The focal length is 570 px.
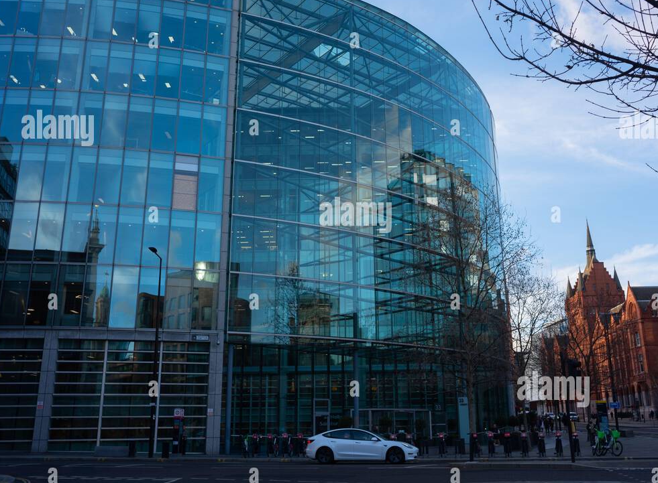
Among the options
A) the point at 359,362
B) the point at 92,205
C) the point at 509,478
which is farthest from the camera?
the point at 359,362

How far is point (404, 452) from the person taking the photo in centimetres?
2377

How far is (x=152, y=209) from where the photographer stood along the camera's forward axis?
32.4 m

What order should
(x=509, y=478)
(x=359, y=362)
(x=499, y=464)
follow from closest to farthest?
(x=509, y=478) → (x=499, y=464) → (x=359, y=362)

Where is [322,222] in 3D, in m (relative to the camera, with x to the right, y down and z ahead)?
(-0.37, -1.20, 36.23)

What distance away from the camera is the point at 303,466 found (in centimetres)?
2315

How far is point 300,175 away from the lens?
3626 centimetres

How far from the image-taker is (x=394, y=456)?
938 inches

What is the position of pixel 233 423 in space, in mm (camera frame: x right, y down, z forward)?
(-5791, 11094, 34747)

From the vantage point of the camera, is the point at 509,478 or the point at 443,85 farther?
the point at 443,85

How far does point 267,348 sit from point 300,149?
42.2 ft

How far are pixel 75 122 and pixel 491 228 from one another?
81.3 ft

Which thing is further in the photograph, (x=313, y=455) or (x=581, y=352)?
(x=581, y=352)

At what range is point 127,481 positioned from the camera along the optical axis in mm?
15126

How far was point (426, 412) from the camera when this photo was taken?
128ft

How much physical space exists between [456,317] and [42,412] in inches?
910

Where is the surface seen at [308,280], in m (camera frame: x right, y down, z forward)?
(-1.26, 2.39, 34.80)

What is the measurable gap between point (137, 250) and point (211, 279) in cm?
433

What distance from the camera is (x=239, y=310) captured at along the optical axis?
33.1 metres

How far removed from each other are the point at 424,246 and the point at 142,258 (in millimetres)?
17849

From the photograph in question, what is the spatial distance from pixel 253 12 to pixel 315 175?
11.7 meters

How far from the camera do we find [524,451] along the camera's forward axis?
27.5m

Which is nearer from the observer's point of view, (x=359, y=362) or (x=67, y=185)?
(x=67, y=185)
